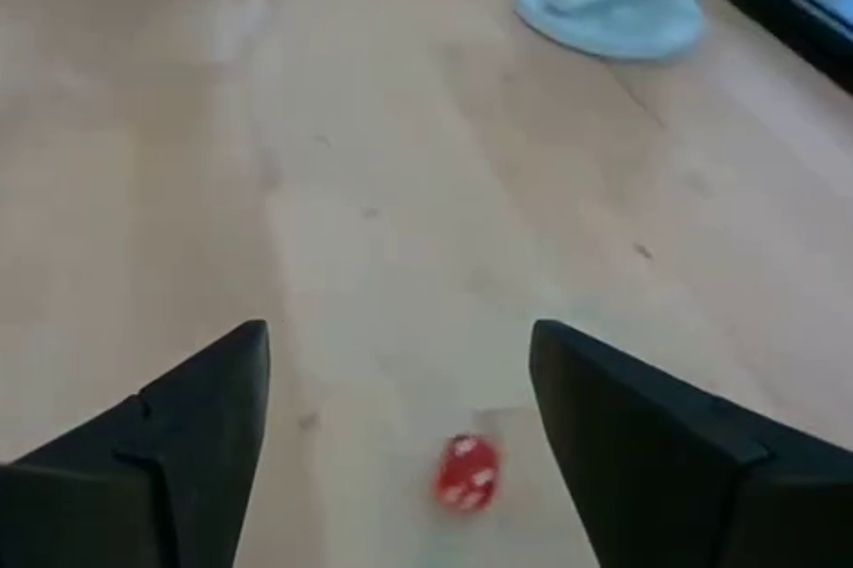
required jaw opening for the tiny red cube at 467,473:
0.6in
